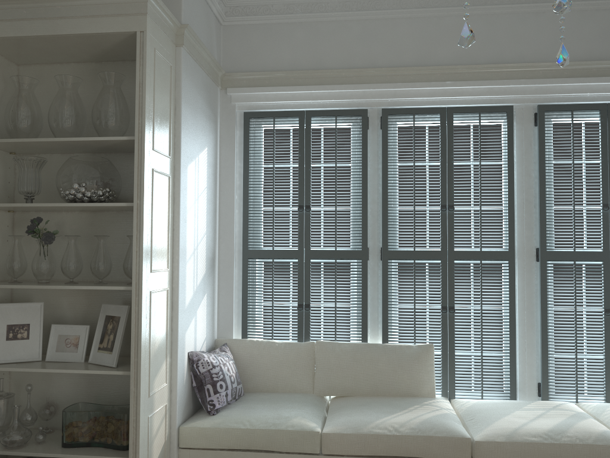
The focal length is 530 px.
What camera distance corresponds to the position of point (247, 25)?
12.3 feet

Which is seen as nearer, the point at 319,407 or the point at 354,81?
the point at 319,407

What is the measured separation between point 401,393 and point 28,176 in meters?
2.51

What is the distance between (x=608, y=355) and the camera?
3368 mm

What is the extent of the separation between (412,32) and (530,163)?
46.8 inches

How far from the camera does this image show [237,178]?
374 centimetres

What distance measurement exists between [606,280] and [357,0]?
2478 mm

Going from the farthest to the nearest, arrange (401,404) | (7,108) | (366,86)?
(366,86) > (401,404) > (7,108)

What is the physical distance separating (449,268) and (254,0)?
228 cm

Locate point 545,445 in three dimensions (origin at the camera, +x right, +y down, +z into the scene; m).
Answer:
(1.21, 1.09, 2.66)

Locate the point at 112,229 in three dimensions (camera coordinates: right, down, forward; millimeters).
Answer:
(-1070, 2, 2934)

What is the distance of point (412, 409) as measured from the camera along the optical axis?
3082 millimetres

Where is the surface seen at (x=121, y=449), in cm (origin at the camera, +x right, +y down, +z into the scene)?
(-91, 109, 262)

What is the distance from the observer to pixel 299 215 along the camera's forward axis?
3622 millimetres

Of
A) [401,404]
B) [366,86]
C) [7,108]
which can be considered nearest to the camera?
[7,108]

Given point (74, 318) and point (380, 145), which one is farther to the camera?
point (380, 145)

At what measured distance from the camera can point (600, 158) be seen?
11.3ft

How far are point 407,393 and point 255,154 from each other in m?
1.90

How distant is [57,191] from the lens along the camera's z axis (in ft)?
8.87

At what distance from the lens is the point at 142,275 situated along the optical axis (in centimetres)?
251

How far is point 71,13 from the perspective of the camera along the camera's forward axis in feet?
8.52

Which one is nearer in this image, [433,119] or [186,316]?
[186,316]

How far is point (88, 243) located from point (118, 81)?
0.90 meters
